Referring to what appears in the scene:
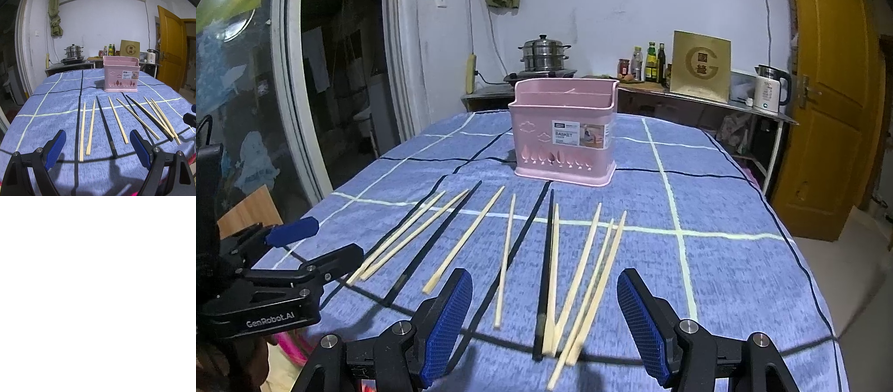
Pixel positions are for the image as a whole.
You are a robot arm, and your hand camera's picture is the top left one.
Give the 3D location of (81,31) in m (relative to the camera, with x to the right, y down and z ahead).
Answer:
(-0.290, -1.228, 1.360)

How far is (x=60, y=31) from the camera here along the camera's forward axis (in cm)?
128.7

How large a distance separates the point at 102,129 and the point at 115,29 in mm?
1790

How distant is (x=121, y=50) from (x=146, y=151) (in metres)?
1.371

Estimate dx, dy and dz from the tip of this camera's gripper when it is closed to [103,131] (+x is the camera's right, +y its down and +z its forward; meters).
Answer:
(0.012, 0.031, 0.075)

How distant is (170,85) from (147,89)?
166.9cm

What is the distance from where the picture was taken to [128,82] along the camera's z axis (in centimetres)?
36.0

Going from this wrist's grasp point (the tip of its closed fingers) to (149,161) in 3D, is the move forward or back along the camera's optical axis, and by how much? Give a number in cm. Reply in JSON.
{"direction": "back", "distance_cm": 7.4}

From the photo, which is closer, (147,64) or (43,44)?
(43,44)

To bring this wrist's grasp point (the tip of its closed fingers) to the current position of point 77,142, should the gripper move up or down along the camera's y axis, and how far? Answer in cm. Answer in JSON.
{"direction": "down", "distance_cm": 4.7}

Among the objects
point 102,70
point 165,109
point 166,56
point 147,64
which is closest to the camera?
point 165,109

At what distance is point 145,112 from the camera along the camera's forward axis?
10.01 inches

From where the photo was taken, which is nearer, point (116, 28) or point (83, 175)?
point (83, 175)

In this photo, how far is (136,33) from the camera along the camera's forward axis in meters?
1.355

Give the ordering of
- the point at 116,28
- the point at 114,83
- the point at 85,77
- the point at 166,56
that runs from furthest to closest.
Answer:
the point at 116,28 > the point at 166,56 > the point at 85,77 > the point at 114,83

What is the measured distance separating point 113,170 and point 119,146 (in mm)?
53

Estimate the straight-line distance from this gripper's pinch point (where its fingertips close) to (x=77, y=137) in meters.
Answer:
0.084

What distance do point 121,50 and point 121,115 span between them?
1.218m

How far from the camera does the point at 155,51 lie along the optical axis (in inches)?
44.12

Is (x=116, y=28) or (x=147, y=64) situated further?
(x=147, y=64)

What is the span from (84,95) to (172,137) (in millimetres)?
313

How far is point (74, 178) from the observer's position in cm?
10.6

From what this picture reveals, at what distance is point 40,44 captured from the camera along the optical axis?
962mm

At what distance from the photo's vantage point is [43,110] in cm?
27.4

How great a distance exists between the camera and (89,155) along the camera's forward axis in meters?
0.149

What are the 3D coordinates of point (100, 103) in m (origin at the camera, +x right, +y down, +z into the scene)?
(0.009, 0.018, 0.300)

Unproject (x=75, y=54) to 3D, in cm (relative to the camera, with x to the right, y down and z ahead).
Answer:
(-34.1, -68.0, 129.6)
